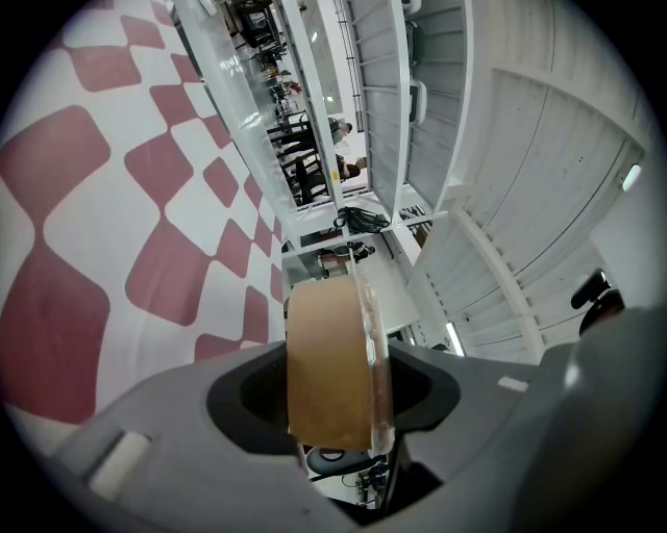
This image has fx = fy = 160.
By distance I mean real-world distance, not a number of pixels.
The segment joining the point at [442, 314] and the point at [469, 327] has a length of 0.89 m.
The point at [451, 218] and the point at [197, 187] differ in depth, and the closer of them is the point at [197, 187].
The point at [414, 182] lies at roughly 1.51 m from the camera.
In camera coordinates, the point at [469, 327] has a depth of 2.40 m.
